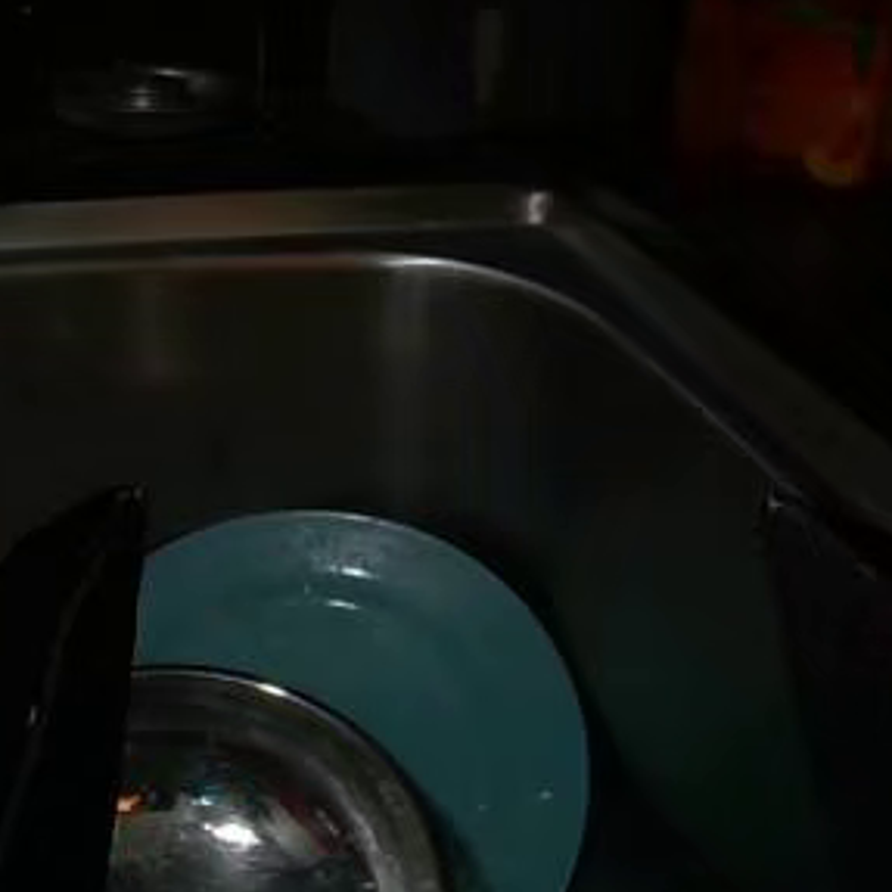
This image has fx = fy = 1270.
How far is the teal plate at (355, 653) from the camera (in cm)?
48.3
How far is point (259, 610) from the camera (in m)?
0.509
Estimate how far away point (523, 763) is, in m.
0.457
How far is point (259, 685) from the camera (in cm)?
42.2
